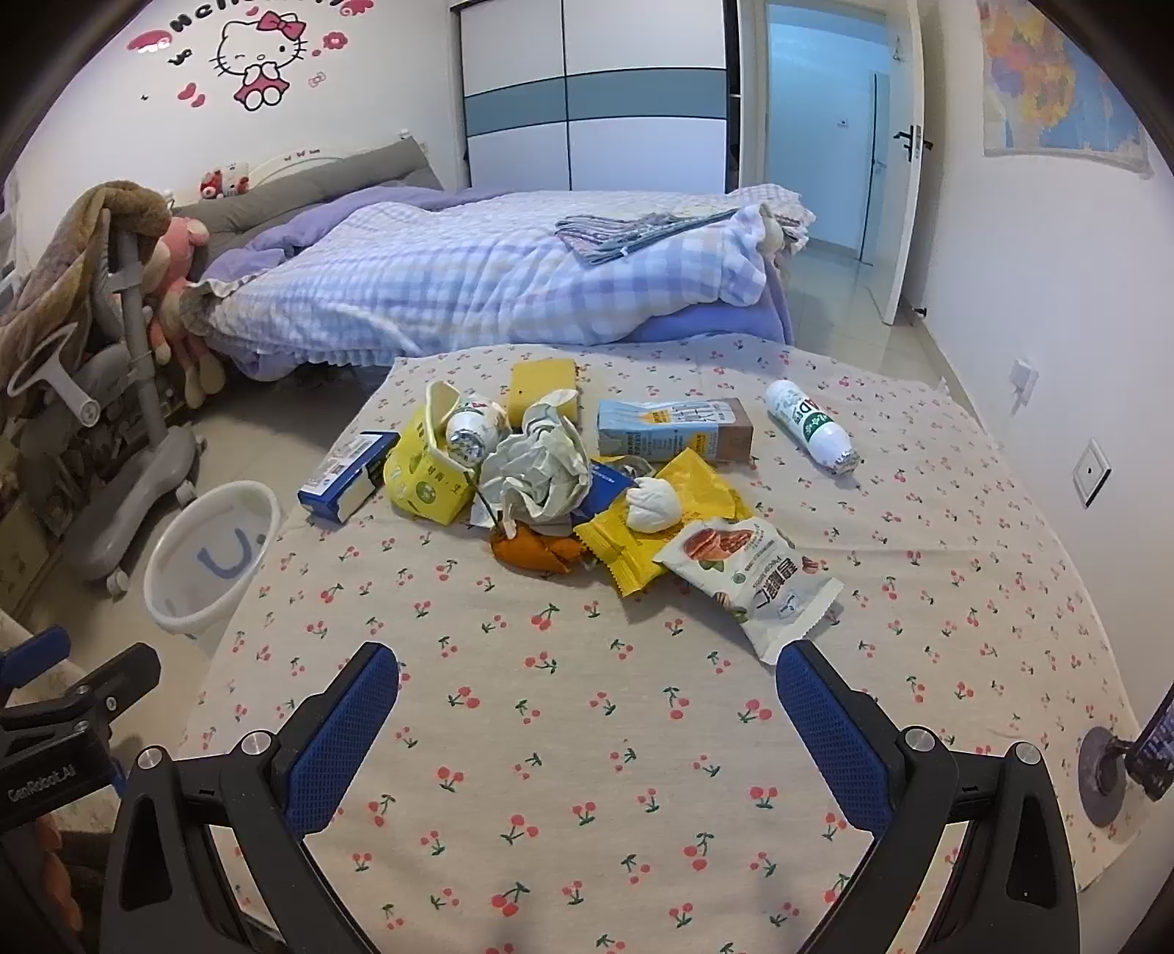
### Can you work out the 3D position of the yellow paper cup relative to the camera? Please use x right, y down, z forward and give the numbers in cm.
-10.9, -3.1, 28.7

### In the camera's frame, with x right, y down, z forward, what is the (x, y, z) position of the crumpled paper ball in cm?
-2.8, -3.2, 26.6

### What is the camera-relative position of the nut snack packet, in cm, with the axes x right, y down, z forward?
8.8, 3.5, 23.9

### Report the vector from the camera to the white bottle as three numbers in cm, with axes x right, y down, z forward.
18.4, -7.7, 34.8

